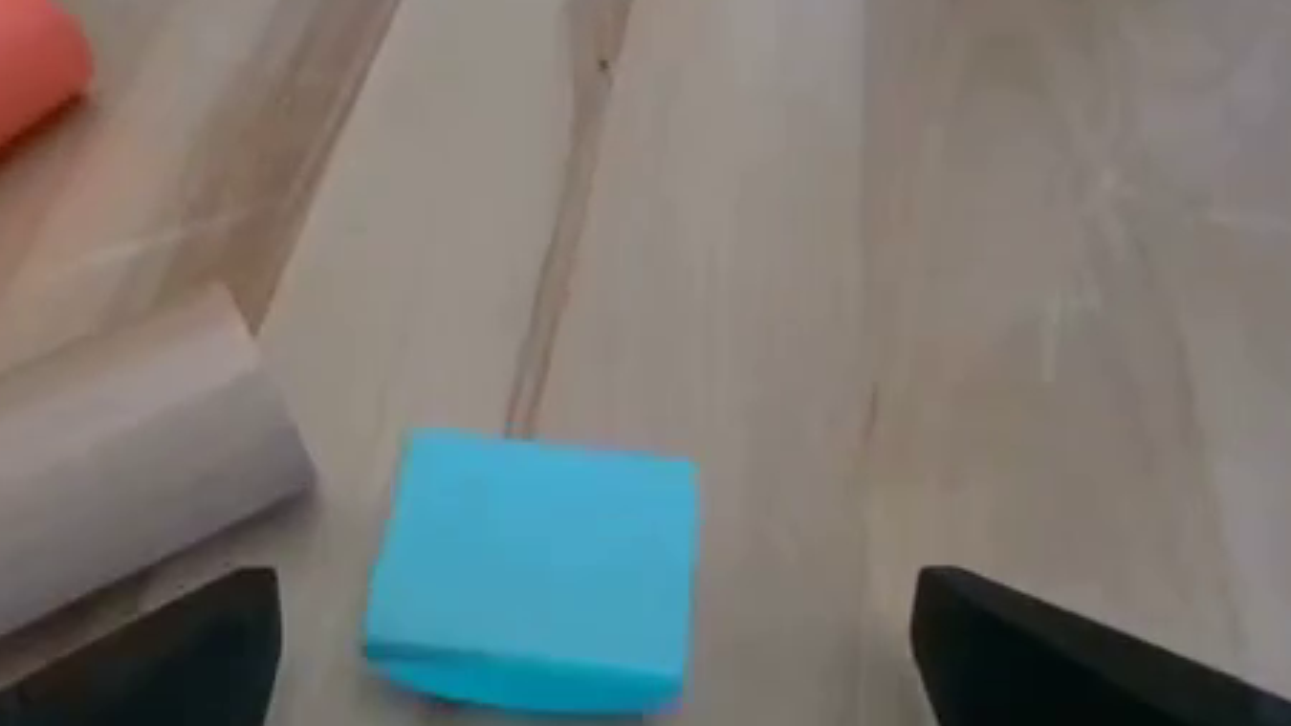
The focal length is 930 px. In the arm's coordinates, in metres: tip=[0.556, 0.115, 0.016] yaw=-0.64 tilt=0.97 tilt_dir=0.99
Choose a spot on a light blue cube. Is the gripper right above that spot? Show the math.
Light blue cube: at (535, 569)
Where the gripper would land: (602, 603)
Error right in the image: about -0.008 m
Error up in the image: about 0.002 m
Image right, in the arm's axes = (cos(yaw), sin(yaw)) = (cos(-0.64), sin(-0.64)) = (0.802, -0.597)
Image up, in the arm's axes = (-sin(yaw), cos(yaw)) = (0.597, 0.802)
Move = error right * image right + error up * image up = -0.008 * (0.802, -0.597) + 0.002 * (0.597, 0.802) = (-0.005, 0.006) m
New position = tip + move = (0.556, 0.115) + (-0.005, 0.006) = (0.551, 0.121) m
Distance to move = sqrt((-0.005)^2 + 0.006^2) = 0.008 m
Lined up (within 0.02 m)? 0.008 < 0.02, so yes
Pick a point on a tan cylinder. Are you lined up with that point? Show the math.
Tan cylinder: at (18, 523)
Where the gripper would land: (602, 603)
Error right in the image: about -0.066 m
Error up in the image: about 0.005 m
Image right, in the arm's axes = (cos(yaw), sin(yaw)) = (cos(-0.64), sin(-0.64)) = (0.802, -0.597)
Image up, in the arm's axes = (-sin(yaw), cos(yaw)) = (0.597, 0.802)
Move = error right * image right + error up * image up = -0.066 * (0.802, -0.597) + 0.005 * (0.597, 0.802) = (-0.050, 0.043) m
New position = tip + move = (0.556, 0.115) + (-0.050, 0.043) = (0.506, 0.158) m
Distance to move = sqrt((-0.050)^2 + 0.043^2) = 0.066 m
Lined up (within 0.02 m)? 0.066 >= 0.02, so no
